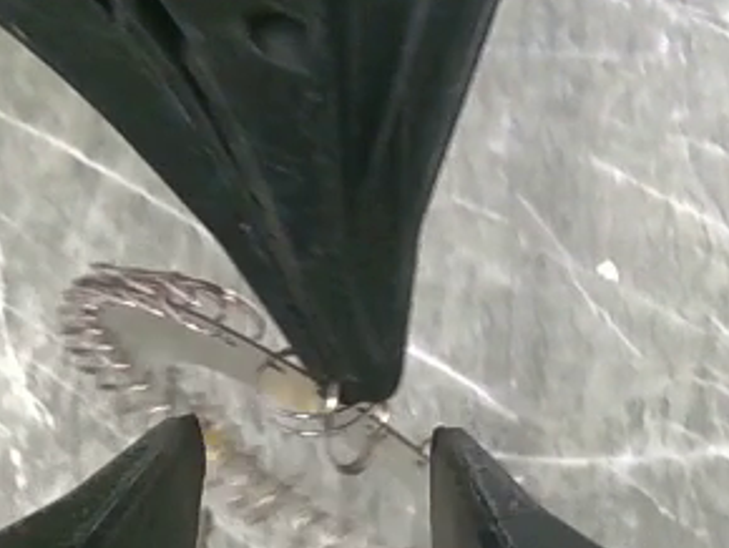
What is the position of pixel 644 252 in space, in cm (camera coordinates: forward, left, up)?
(44.6, -12.6, 0.9)

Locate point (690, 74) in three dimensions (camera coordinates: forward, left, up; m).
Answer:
(0.486, -0.159, 0.097)

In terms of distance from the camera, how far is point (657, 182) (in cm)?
46.1

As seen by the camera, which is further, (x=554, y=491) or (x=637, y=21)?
(x=637, y=21)

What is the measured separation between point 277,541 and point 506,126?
0.728 ft

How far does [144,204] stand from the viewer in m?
0.47

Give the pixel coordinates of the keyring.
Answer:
(157, 325)

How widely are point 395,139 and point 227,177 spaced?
3.0 centimetres

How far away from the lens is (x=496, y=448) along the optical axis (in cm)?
41.1

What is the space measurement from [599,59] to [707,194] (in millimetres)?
88

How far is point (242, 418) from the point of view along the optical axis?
42.0 centimetres

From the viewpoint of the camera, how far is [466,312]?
17.23 inches

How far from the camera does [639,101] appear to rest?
18.91 inches

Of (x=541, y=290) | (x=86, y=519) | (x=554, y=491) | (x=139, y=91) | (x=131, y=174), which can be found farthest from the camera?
(x=131, y=174)

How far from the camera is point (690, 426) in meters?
0.41

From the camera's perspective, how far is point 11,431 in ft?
1.39

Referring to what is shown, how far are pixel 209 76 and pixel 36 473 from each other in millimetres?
338

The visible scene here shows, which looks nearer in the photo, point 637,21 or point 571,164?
point 571,164
